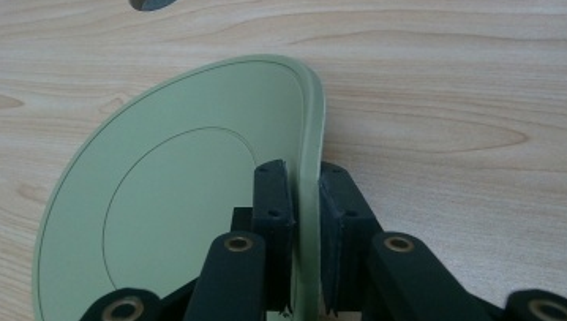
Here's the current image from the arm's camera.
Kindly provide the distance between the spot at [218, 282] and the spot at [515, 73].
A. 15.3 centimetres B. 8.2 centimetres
A
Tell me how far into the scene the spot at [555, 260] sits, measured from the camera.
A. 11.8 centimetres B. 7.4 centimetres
A
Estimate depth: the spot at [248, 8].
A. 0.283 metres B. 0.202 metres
B
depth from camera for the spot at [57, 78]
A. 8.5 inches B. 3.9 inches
A
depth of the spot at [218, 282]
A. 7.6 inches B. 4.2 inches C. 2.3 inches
C
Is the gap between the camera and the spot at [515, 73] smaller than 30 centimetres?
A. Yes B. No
A
